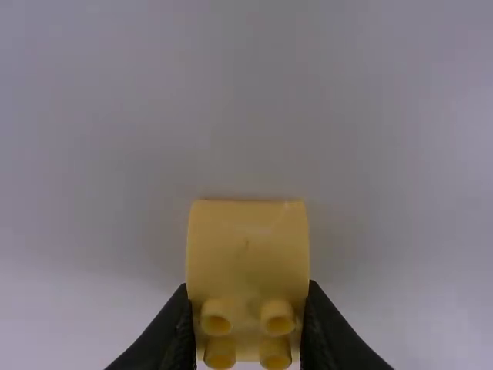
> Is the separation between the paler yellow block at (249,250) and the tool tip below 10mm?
No.
